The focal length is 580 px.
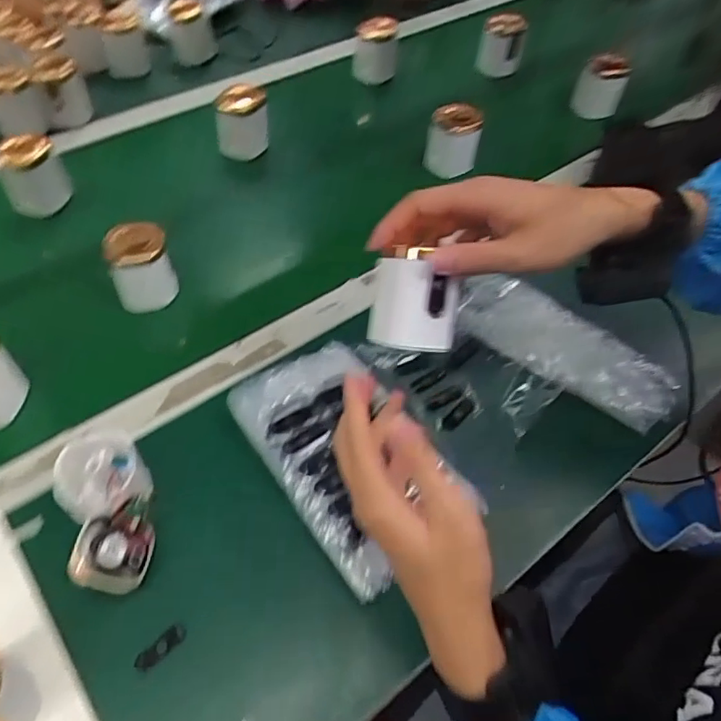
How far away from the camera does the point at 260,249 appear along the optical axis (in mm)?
882

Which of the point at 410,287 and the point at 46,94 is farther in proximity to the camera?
the point at 46,94

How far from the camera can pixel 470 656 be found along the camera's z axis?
0.333 meters

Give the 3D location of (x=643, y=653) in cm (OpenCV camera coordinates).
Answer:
(30.0, 31.0, 61.5)

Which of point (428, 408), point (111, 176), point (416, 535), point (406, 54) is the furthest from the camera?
point (406, 54)

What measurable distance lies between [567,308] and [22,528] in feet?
1.718

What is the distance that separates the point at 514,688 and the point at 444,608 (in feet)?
0.206

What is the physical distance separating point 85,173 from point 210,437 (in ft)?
1.331

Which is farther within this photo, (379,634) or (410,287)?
(379,634)

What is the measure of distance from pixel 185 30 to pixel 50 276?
18.86 inches

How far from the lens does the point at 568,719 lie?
359 millimetres

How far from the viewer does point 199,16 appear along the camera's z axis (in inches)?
35.31

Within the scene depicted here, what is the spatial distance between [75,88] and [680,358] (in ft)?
2.661

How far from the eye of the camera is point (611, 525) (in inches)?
24.22

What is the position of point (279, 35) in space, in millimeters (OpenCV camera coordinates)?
(-138, -549, 980)

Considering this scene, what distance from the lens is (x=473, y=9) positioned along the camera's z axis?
1055 millimetres

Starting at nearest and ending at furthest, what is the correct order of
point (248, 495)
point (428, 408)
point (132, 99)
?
point (428, 408) < point (248, 495) < point (132, 99)

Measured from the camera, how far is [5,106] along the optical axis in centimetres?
75.8

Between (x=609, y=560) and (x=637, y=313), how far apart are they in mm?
258

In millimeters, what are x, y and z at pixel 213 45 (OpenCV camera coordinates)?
(-247, -531, 976)

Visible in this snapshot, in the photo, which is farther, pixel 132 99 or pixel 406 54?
pixel 406 54

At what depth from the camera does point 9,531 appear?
464mm

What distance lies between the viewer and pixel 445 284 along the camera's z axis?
1.344ft
